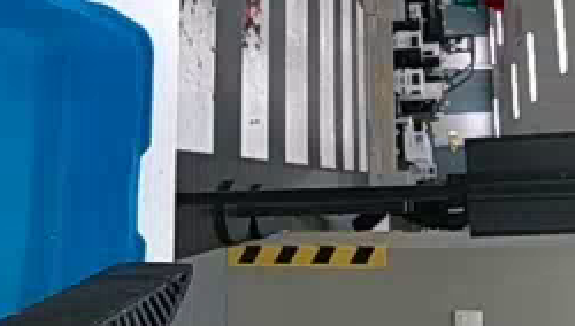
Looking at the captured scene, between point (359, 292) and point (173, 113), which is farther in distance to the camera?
point (359, 292)

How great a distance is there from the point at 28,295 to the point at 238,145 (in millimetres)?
2307

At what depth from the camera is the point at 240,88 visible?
2808mm

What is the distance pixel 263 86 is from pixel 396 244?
1.302 m

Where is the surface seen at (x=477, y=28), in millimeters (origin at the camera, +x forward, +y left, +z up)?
(6888, -2782, 1978)

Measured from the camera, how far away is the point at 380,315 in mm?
2365

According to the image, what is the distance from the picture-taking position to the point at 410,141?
738.7 cm

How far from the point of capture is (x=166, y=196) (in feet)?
2.267

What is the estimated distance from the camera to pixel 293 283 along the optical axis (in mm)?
2512

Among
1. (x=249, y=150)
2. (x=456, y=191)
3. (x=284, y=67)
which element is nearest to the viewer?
(x=456, y=191)

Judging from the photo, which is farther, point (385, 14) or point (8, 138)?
point (385, 14)

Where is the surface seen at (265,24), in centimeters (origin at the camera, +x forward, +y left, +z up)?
(318.0, 13.4, 88.8)

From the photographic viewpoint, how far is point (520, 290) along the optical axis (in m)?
2.150

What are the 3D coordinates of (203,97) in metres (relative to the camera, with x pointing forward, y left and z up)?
(2.408, 0.381, 0.311)

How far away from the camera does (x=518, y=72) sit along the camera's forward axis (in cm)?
646.0

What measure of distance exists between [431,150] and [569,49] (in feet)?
8.908

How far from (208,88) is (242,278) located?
0.955 m

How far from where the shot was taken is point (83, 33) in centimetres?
47.3

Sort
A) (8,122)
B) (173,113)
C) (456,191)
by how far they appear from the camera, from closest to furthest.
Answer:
(8,122), (173,113), (456,191)

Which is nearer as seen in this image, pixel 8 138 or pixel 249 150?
pixel 8 138

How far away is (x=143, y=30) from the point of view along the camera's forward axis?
1.649ft

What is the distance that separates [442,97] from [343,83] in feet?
8.039

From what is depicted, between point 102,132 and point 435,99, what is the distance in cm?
714.8
